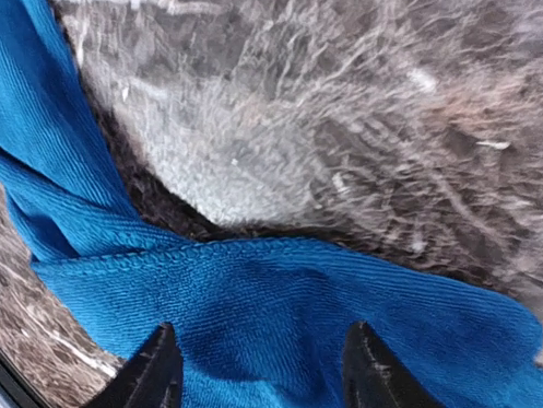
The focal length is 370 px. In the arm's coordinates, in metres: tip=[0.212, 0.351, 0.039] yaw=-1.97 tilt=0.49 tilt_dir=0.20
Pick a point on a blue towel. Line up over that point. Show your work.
Blue towel: at (262, 311)
Where the gripper would land: (272, 323)
Offset right in the image ~ -0.003 m
Offset up in the image ~ 0.003 m
Image right, in the arm's axes = (cos(yaw), sin(yaw)) = (cos(-1.97), sin(-1.97)) = (-0.389, -0.921)
Image up, in the arm's axes = (-sin(yaw), cos(yaw)) = (0.921, -0.389)
Move = offset right * image right + offset up * image up = -0.003 * (-0.389, -0.921) + 0.003 * (0.921, -0.389) = (0.004, 0.002) m
Target = tip + move = (0.212, 0.351) + (0.004, 0.002) = (0.216, 0.353) m
Distance to move = sqrt(0.004**2 + 0.002**2) = 0.004 m
Lined up to begin with (within 0.02 m)? 0.004 < 0.02, so yes
